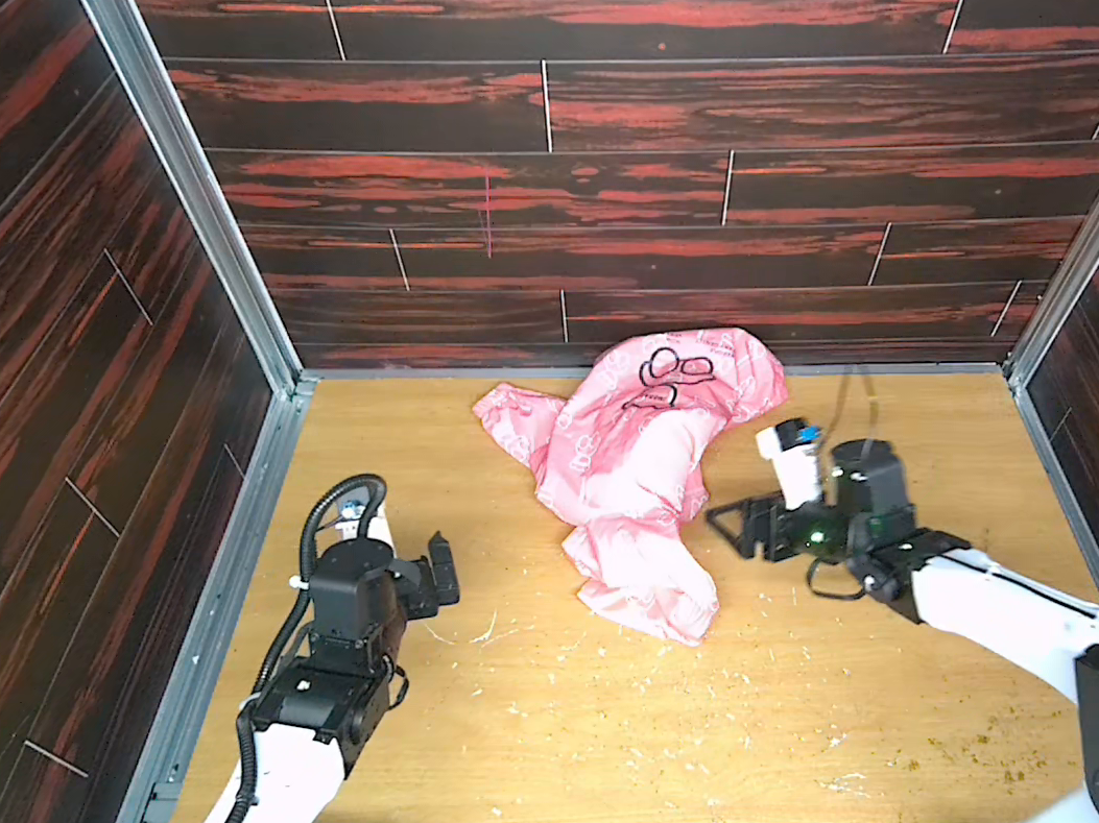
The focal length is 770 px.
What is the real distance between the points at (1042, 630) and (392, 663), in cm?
50.0
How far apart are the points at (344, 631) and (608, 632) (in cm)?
41.1
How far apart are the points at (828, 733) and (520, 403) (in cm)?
61.5
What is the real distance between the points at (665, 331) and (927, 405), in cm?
42.3
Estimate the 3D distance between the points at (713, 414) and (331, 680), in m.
0.602
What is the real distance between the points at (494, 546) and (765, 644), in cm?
37.6
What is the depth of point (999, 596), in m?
0.576
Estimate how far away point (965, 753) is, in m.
0.859
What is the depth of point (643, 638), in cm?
94.2
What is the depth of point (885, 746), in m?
0.863
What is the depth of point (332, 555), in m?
0.622
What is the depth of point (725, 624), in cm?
95.3
